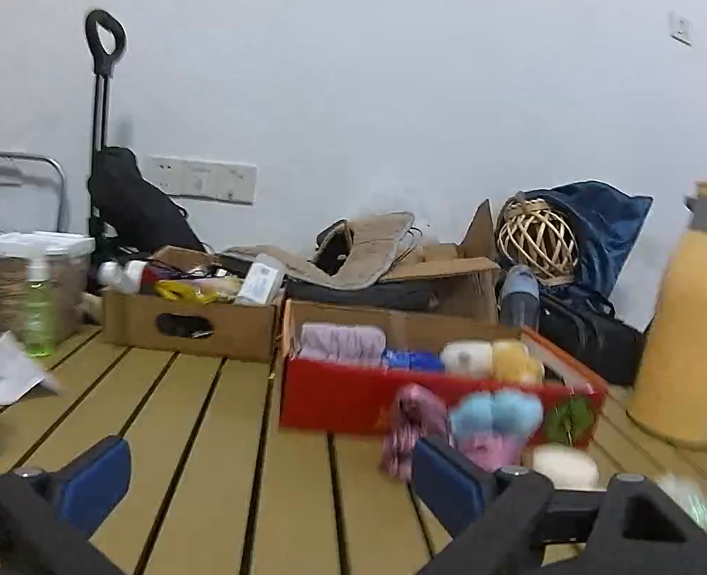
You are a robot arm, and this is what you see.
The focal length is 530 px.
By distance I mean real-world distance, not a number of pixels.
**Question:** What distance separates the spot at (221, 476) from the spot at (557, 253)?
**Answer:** 94.9cm

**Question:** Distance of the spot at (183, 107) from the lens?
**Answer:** 113.3cm

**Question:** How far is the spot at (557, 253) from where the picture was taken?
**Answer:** 111.3cm

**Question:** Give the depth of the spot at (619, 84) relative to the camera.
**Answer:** 124.3cm

